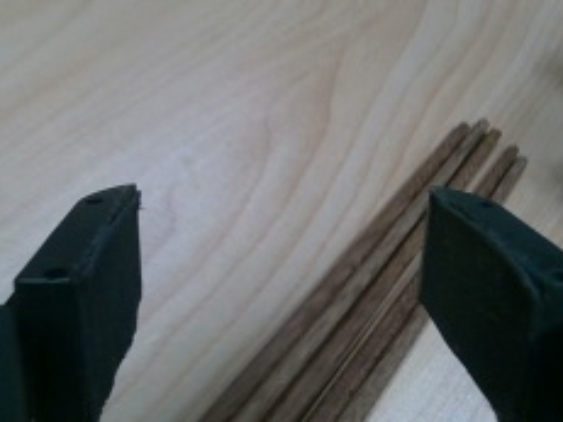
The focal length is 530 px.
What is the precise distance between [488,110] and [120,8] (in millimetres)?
166

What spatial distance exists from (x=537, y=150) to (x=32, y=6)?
0.22 meters

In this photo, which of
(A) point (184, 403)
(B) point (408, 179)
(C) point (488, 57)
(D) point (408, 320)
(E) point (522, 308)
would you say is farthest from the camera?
(C) point (488, 57)

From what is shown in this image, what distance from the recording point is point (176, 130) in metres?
0.19

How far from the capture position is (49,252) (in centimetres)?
7.4

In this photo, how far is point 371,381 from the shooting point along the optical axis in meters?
0.16

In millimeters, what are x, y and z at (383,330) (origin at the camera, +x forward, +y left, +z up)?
(169, -31, -37)

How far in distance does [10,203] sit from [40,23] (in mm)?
85

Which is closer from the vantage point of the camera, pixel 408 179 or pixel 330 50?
pixel 408 179

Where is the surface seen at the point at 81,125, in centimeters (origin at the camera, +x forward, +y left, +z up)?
(18.4, 7.2, 3.1)

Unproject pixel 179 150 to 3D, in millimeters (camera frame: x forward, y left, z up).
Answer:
(189, 37, 22)

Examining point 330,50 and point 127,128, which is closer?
point 127,128

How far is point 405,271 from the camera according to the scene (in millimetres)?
183

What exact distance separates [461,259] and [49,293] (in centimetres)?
6.4

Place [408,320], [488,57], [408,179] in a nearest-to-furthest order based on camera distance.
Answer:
[408,320], [408,179], [488,57]

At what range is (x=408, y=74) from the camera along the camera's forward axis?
23.9 centimetres

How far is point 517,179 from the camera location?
0.22m

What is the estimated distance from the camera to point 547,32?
281 millimetres

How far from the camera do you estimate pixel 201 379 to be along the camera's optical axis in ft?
0.50

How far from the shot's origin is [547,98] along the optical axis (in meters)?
0.25

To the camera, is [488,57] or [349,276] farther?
[488,57]

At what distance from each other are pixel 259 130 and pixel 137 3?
82 millimetres

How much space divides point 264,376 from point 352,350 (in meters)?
0.03
